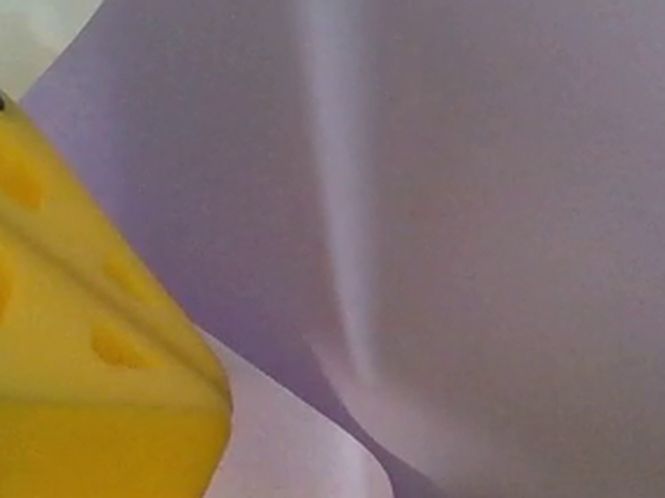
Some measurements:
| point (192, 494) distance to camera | 76 mm |
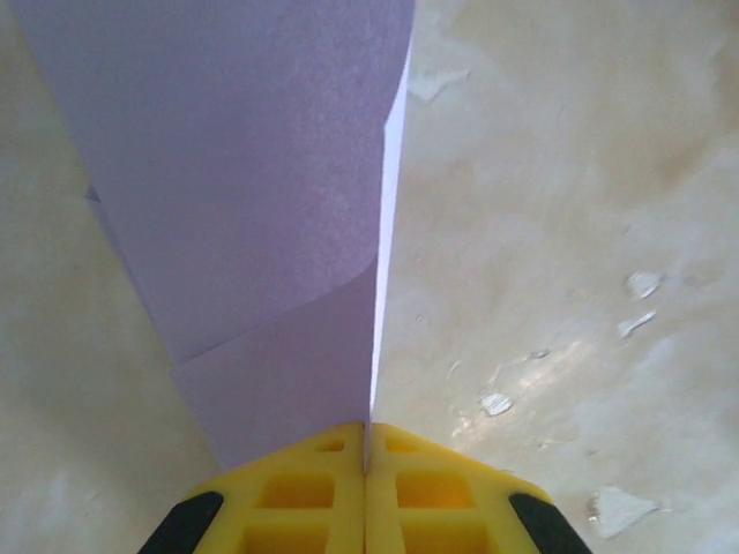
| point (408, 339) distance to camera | 109 mm |
